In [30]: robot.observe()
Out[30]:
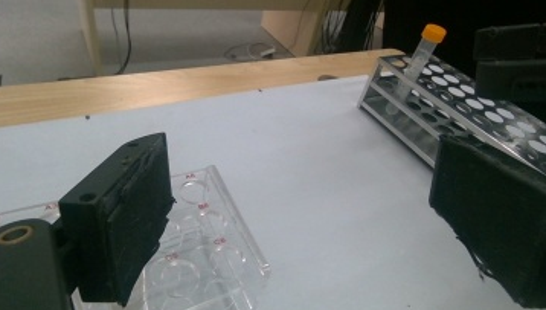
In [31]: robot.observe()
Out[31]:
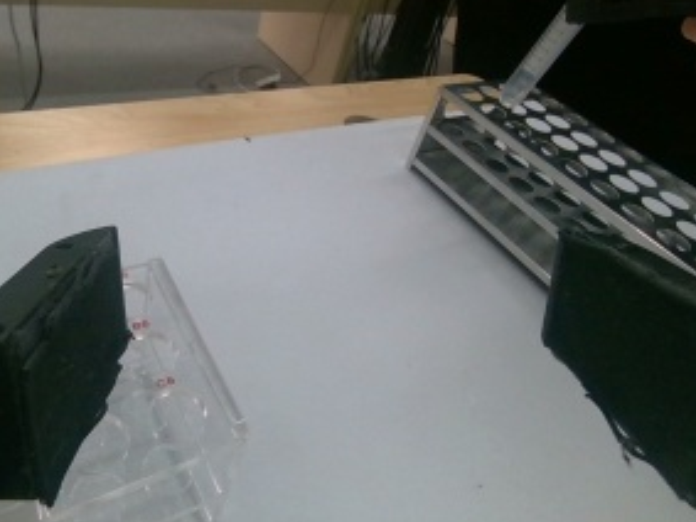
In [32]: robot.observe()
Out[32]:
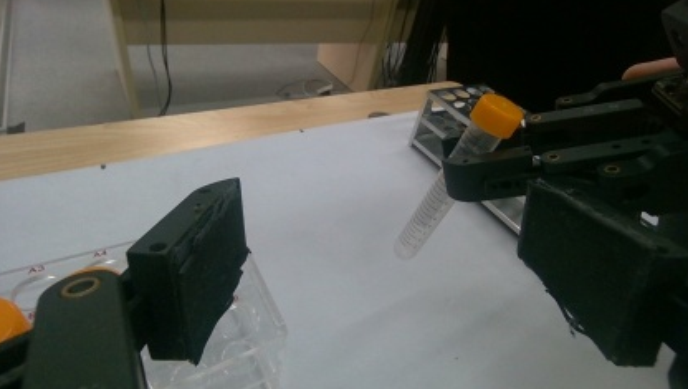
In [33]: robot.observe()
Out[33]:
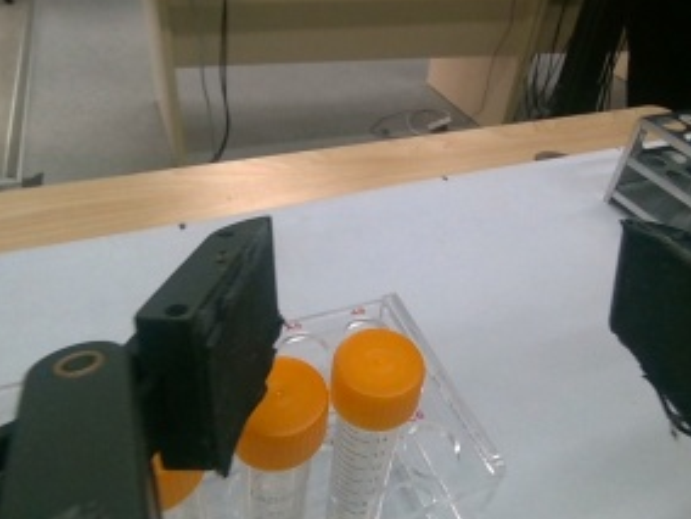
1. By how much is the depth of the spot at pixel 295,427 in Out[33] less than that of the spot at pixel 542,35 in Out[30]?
113mm
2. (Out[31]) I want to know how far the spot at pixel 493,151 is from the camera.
approx. 398mm
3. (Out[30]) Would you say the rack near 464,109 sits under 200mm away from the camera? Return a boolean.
false
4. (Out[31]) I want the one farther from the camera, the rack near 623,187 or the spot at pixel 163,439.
the rack near 623,187
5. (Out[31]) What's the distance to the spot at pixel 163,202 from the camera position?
approx. 328mm
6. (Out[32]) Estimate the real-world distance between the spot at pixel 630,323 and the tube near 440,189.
approx. 125mm
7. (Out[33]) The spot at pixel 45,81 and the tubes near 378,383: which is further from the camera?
the spot at pixel 45,81
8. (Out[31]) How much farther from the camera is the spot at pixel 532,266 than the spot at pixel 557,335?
approx. 274mm
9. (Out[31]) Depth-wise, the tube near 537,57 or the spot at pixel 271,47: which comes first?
the tube near 537,57
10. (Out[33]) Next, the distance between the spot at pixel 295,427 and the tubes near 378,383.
approx. 20mm
